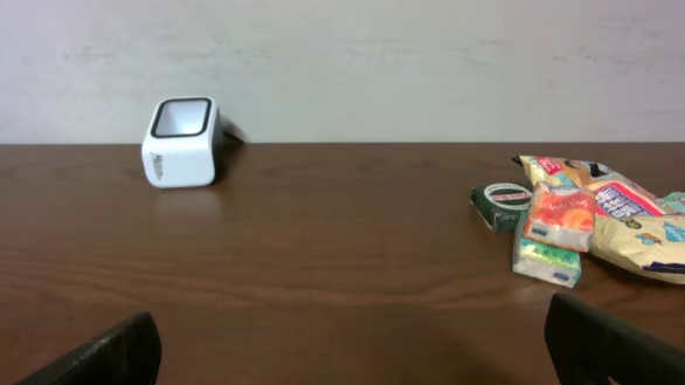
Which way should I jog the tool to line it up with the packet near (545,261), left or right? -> right
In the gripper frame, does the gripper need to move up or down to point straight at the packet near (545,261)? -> down
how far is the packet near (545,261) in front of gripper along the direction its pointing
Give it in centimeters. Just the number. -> 20.8
